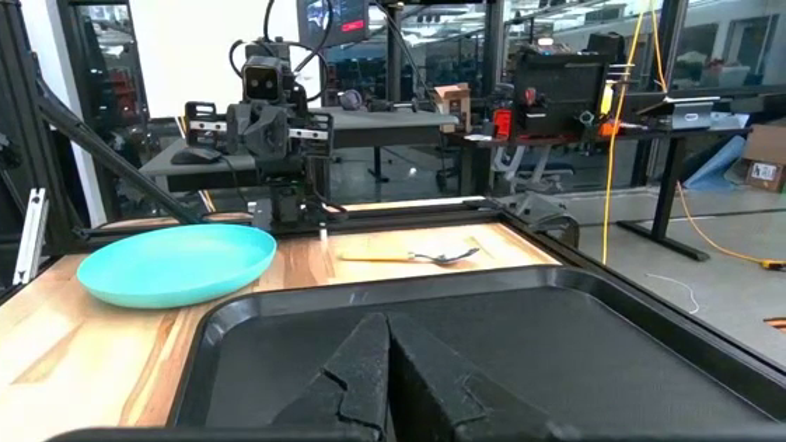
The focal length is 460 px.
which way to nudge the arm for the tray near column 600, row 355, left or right It's right for the tray near column 600, row 355.
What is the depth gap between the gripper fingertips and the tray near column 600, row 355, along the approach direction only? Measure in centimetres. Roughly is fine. About 25 cm, forward only.
